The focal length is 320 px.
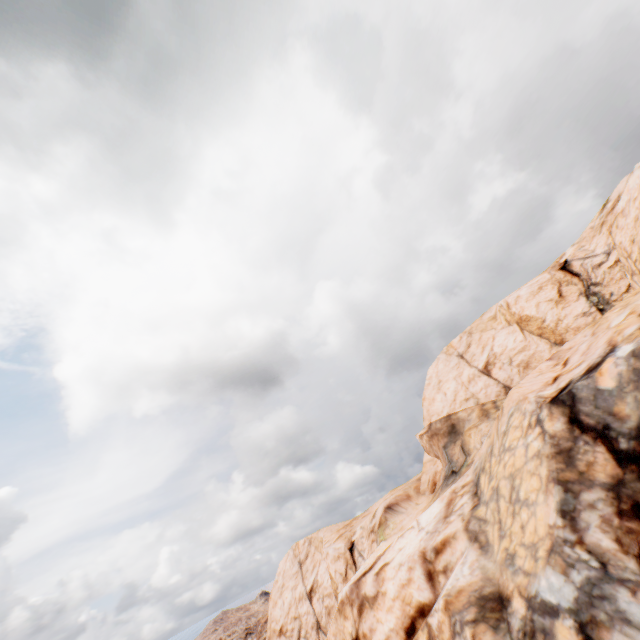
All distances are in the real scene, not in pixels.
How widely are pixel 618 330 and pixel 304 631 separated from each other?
51.5m

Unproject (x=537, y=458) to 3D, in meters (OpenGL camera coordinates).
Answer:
(7.99, -5.09, -11.75)

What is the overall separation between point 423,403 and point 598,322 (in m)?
28.1

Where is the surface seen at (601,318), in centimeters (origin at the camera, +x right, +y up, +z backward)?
(1383, 7, -1573)

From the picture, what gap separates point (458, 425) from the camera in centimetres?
3359

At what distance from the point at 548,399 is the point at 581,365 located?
6.64 ft

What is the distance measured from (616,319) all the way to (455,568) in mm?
12927

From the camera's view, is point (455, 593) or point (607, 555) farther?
point (455, 593)

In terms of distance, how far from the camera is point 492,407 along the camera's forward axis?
30250 mm

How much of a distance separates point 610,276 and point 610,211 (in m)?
5.36

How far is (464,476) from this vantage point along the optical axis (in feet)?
56.9

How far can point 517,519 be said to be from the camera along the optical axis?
1180 cm

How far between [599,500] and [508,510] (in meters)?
3.36

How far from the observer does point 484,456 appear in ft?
52.5

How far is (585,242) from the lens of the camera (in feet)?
89.1

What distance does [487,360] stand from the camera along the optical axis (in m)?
35.5

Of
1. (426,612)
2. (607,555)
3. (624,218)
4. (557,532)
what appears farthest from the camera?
(624,218)

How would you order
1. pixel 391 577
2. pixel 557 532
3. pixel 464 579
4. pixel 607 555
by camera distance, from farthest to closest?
1. pixel 391 577
2. pixel 464 579
3. pixel 557 532
4. pixel 607 555

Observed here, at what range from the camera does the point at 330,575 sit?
39.5m

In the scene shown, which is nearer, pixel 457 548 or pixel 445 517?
pixel 457 548

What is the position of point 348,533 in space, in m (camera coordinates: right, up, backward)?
(3.64, -27.25, -40.84)

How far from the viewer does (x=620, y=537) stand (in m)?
9.01

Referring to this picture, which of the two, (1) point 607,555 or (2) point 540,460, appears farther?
(2) point 540,460
